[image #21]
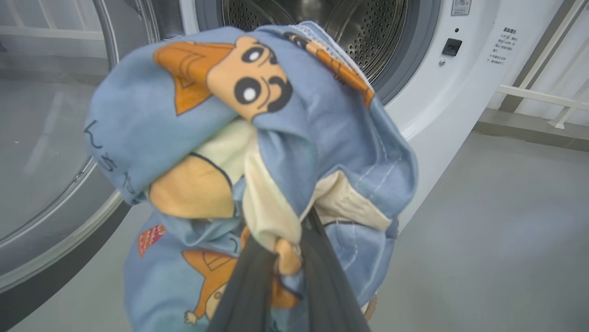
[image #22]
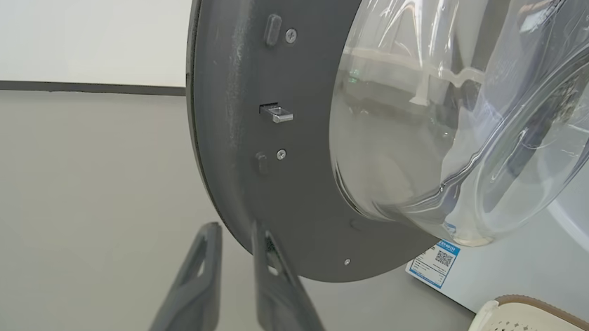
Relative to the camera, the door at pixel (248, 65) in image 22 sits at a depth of 16.4 cm.
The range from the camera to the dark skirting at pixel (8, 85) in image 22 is 136.7 cm.
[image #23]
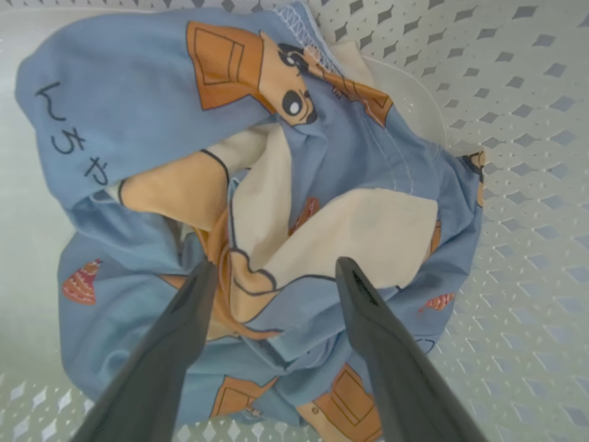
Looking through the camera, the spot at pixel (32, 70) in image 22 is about 135.4 cm away.
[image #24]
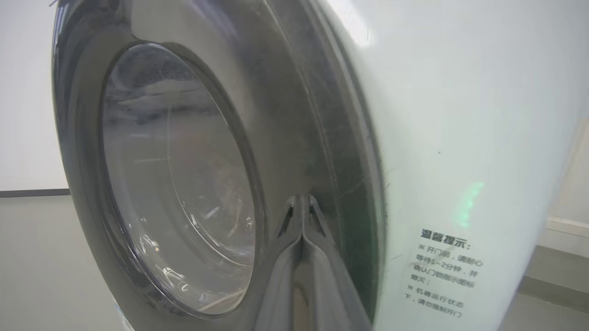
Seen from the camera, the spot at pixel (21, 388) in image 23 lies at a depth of 13.2 cm.
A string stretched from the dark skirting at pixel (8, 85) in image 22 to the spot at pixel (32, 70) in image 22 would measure 14.6 cm.
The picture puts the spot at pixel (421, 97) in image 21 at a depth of 34.6 cm.
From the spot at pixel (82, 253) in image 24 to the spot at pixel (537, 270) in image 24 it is 153.0 cm.
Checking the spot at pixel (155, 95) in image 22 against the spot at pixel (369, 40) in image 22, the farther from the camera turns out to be the spot at pixel (155, 95) in image 22.
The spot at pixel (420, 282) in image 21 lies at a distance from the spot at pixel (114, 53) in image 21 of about 64.7 cm.
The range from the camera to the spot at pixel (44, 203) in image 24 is 110.3 cm.
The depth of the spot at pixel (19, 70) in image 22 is 134.4 cm.
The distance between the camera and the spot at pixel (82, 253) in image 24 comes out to 78.6 cm.
